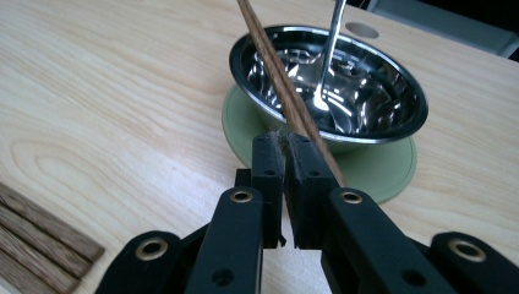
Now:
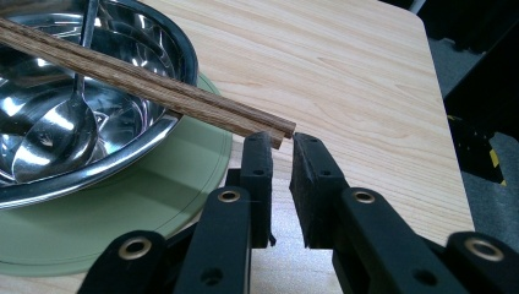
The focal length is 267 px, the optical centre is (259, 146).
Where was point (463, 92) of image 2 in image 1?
out of view
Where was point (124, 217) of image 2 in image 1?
[360, 179]
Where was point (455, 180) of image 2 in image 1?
out of view
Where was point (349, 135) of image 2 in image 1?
[501, 155]
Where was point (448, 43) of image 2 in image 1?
out of view
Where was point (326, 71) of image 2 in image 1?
[466, 106]
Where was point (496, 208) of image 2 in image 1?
out of view
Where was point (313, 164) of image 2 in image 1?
on the gripper
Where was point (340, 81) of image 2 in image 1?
[481, 115]
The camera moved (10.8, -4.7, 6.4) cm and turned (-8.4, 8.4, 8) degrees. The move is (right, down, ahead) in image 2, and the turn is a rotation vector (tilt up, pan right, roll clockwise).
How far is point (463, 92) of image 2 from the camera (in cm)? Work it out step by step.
Match in image 1: out of view, so can't triangulate
Estimated depth ≈ 102.4 cm
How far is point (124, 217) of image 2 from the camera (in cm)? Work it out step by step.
Match in image 1: (360, 179)
Lens distortion: small
Without the rotation = (360, 179) rotated by (8.4, -8.4, -8) degrees = (318, 128)
Parallax in x = 318 − 124 = 194 px
Pixels from centre = 318 − 259 = 59 px
Depth = (focal length × move right − pixels from centre × move ahead) / parallax = (267 × 10.8 − 59 × 6.4) / 194 = (2883.6 − 377.6) / 194 = 2506 / 194 = 12.9 cm
